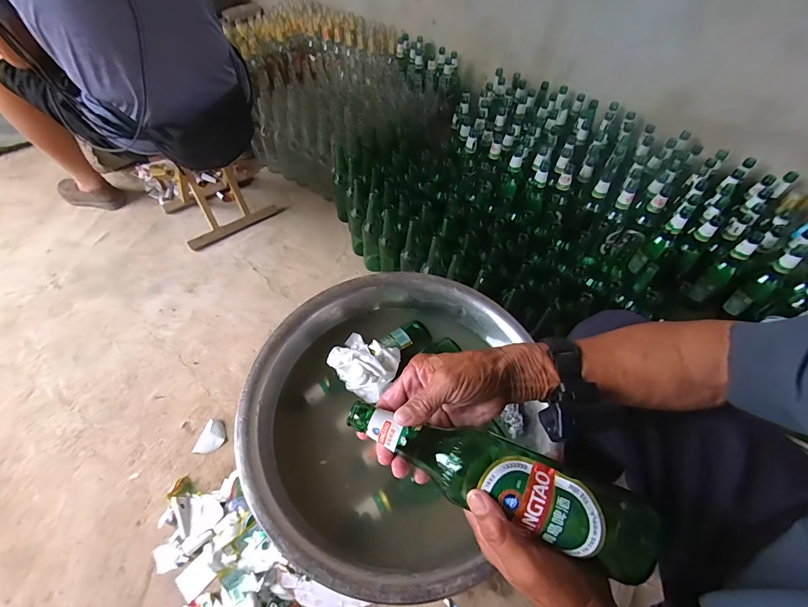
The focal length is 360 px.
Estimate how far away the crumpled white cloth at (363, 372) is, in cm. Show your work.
Endpoints: (333, 347), (390, 384)
Real size ≈ 11.2 cm
Size in the image = √((390 - 333)² + (384 - 347)²) = 68 px
Depth = focal length · real size / size in the image = 360 · 11.2 / 68 = 59.3 cm
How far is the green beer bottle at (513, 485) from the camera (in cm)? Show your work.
Endpoints: (350, 407), (657, 556)
Real size ≈ 29.3 cm
Size in the image = √((657 - 350)² + (556 - 407)²) = 341 px
Depth = focal length · real size / size in the image = 360 · 29.3 / 341 = 30.9 cm
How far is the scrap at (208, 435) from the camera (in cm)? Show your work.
Endpoints: (220, 420), (200, 454)
Real size ≈ 8.6 cm
Size in the image = √((220 - 200)² + (454 - 420)²) = 39 px
Depth = focal length · real size / size in the image = 360 · 8.6 / 39 = 79.4 cm
